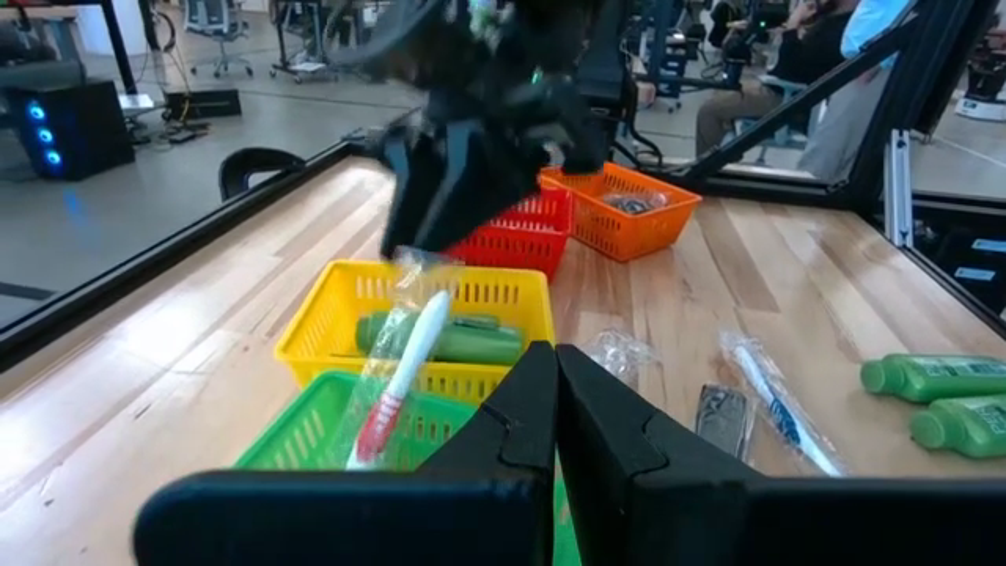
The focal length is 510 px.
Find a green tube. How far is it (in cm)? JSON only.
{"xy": [483, 343], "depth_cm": 30.8}
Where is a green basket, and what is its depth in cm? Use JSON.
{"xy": [302, 442], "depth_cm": 23.8}
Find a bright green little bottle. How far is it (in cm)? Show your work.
Location: (962, 423)
Endpoints: (958, 400), (958, 450)
Apparent size = 450 - 400 = 50 px
Real size ≈ 3.1 cm
Distance = focal length * real size / apparent size = 510 * 3.1 / 50 = 31.6 cm
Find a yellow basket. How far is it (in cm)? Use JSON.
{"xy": [505, 293], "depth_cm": 36.6}
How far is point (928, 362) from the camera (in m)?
0.35
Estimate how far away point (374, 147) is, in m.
0.35
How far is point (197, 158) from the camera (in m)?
3.36
